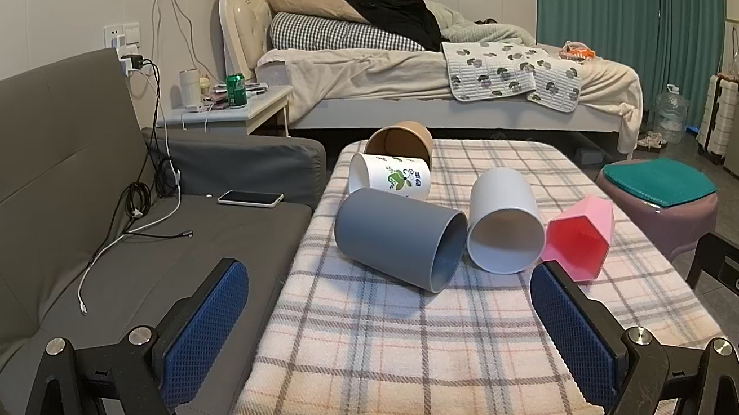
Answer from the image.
[request] If you flipped this picture across its vertical axis, on which side of the grey cup near (411, 240) would the phone near (236, 196) be: left or right?
[reply] right
[request] Imagine showing someone this image flipped left-to-right; which object would they see farther left, the brown cup near (405, 138) or the phone near (236, 196)?
[reply] the brown cup
[request] Pulled directly away from the camera, would the brown cup near (405, 138) lead the way ahead of the grey cup near (411, 240)?
[reply] yes
